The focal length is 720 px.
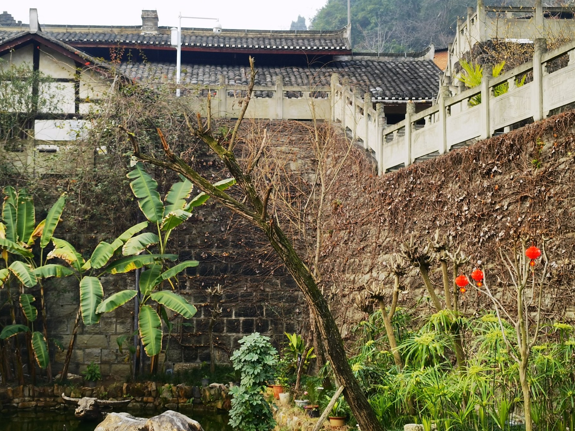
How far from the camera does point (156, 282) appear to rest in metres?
12.3

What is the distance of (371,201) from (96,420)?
5750 mm

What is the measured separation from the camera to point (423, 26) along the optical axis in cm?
3648

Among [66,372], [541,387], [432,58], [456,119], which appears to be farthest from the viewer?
[432,58]

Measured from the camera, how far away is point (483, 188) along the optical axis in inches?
354

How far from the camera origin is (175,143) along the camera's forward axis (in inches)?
568

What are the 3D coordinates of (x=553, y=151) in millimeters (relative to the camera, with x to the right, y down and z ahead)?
(2846, -689, 7758)

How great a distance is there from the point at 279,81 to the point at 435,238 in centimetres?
651

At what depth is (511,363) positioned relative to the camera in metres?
6.62

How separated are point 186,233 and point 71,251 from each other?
268 cm

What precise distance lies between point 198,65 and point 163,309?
33.0ft

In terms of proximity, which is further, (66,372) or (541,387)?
(66,372)

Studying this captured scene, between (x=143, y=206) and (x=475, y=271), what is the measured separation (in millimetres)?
7154

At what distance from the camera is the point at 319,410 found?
954 centimetres

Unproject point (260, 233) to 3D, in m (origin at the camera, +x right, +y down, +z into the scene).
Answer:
(-0.56, 0.36, 14.57)

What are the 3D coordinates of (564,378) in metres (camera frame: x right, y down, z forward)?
(2.49, 1.46, 6.61)

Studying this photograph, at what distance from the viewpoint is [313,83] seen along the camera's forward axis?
1805cm

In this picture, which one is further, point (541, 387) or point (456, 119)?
point (456, 119)

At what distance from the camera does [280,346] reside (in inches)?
565

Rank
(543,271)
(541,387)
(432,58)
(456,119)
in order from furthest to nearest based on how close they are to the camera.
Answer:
(432,58) → (456,119) → (543,271) → (541,387)

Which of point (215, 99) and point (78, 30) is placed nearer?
point (215, 99)

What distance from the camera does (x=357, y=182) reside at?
12977 millimetres

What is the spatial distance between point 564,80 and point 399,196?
3.92m
